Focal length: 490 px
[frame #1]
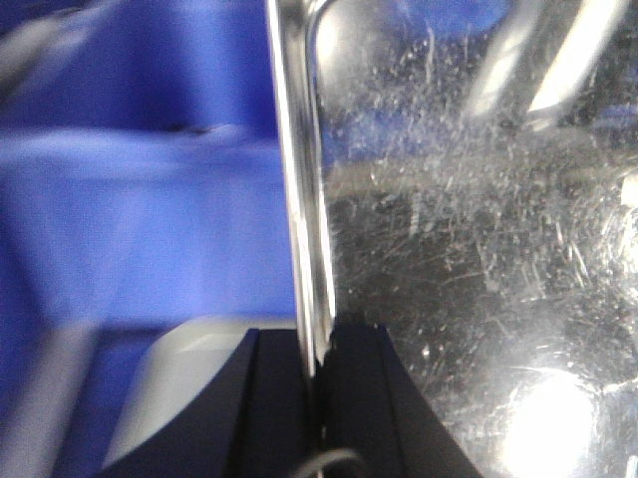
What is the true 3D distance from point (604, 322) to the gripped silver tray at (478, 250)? roughly 1.8 inches
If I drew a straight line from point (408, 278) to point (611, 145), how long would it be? roughly 2.7 inches
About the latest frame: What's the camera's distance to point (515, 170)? roughly 5.4 inches
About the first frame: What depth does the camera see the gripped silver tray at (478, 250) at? roughly 5.6 inches
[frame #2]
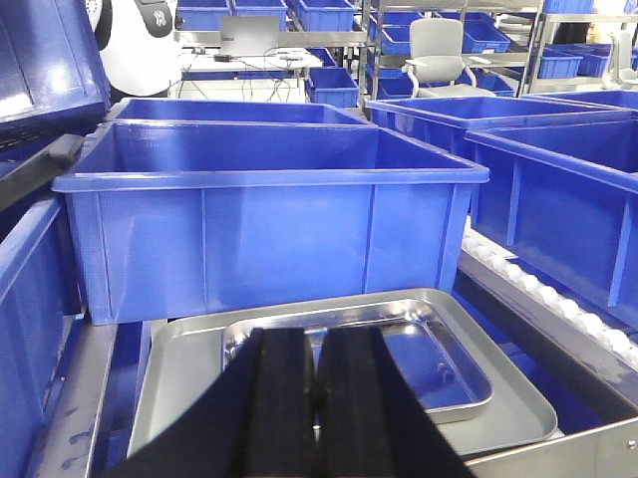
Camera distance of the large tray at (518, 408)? roughly 17.0 inches
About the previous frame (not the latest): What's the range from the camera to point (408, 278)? roughly 5.6 inches
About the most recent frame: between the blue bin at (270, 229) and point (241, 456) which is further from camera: the blue bin at (270, 229)
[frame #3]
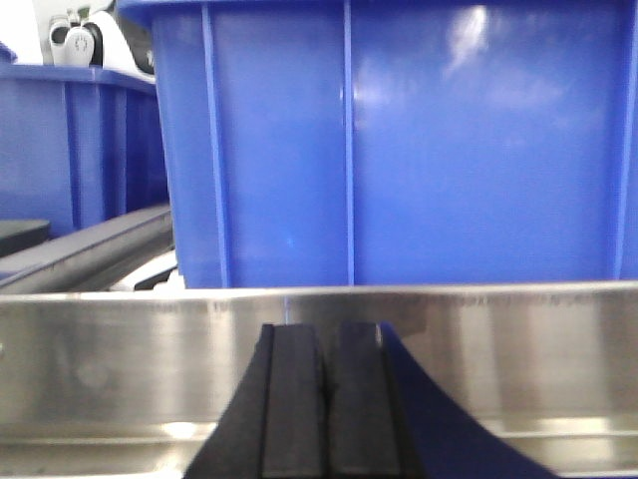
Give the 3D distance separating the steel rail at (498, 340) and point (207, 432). roughly 5.7 inches
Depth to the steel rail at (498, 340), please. roughly 9.3 inches
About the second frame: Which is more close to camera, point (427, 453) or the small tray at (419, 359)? point (427, 453)
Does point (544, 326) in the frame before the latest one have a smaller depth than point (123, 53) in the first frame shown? yes
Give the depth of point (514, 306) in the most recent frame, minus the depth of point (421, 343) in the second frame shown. -12.1 inches
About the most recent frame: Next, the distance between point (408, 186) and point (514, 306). roughly 3.0 inches
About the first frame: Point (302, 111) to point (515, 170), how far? roughly 2.4 inches
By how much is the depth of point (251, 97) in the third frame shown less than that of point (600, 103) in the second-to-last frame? 39.4 inches
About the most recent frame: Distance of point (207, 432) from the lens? roughly 9.4 inches
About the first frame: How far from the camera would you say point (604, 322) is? roughly 5.9 inches
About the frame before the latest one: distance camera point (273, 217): roughly 21.5 inches
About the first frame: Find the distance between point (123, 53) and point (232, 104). roughly 5.6 inches
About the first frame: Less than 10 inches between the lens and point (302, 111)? yes
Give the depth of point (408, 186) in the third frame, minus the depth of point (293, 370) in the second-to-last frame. 6.0 inches
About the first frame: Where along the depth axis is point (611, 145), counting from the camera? roughly 5.5 inches
